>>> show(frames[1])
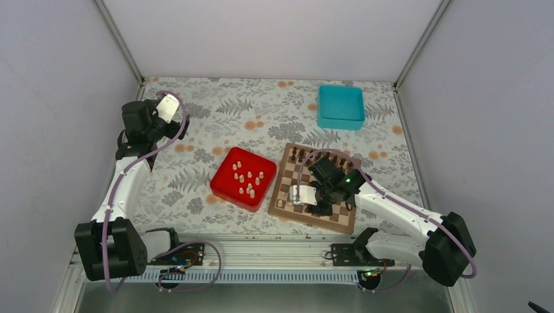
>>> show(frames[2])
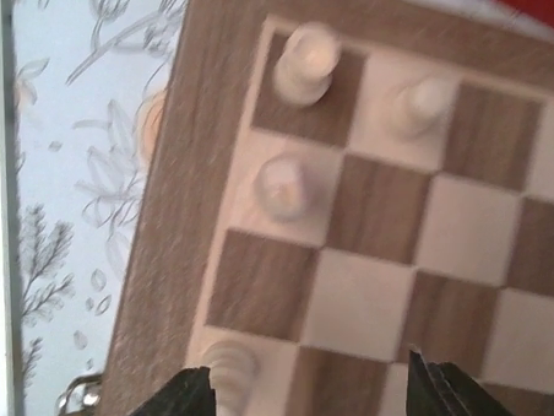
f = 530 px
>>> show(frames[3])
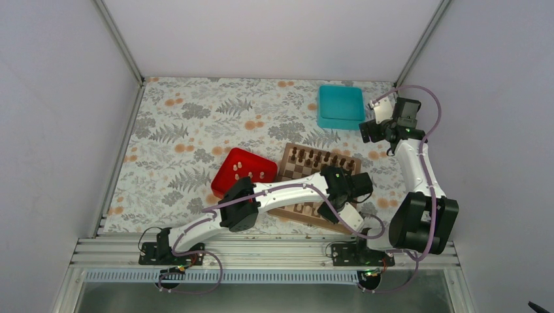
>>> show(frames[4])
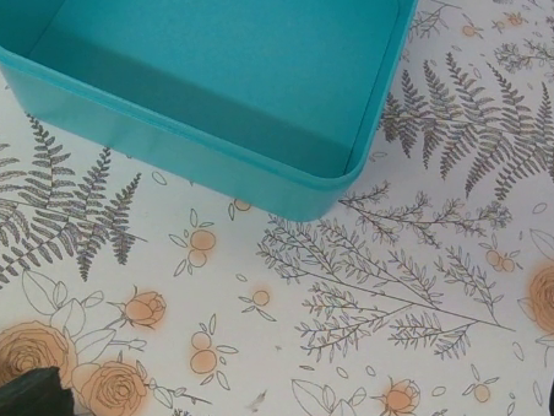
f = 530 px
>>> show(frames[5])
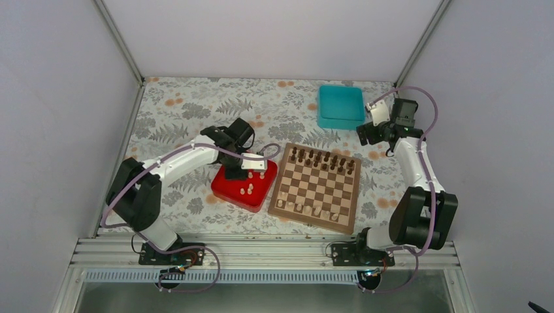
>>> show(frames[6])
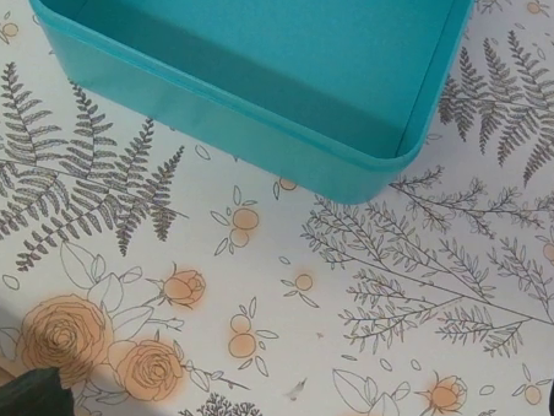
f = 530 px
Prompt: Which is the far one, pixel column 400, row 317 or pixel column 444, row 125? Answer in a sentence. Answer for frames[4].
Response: Of pixel column 400, row 317 and pixel column 444, row 125, the more remote from the camera is pixel column 444, row 125.

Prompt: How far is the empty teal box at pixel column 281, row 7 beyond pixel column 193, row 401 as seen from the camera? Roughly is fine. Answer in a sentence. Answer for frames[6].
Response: The depth of the empty teal box at pixel column 281, row 7 exceeds that of pixel column 193, row 401 by 6 centimeters.

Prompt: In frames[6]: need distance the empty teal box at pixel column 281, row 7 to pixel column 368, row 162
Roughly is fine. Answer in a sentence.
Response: The empty teal box at pixel column 281, row 7 and pixel column 368, row 162 sit about 13 centimeters from each other.

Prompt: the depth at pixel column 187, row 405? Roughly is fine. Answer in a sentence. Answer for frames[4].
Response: The distance from the camera to pixel column 187, row 405 is 25 centimeters.

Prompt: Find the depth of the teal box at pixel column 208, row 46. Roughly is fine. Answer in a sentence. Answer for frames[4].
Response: The teal box at pixel column 208, row 46 appears at a camera distance of 31 centimeters.

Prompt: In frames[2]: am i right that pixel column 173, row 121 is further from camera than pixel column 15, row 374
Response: No.

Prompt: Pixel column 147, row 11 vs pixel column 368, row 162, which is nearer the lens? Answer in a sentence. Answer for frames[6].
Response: Between pixel column 147, row 11 and pixel column 368, row 162, the one more in the foreground is pixel column 368, row 162.

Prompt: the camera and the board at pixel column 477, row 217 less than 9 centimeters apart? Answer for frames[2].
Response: No.

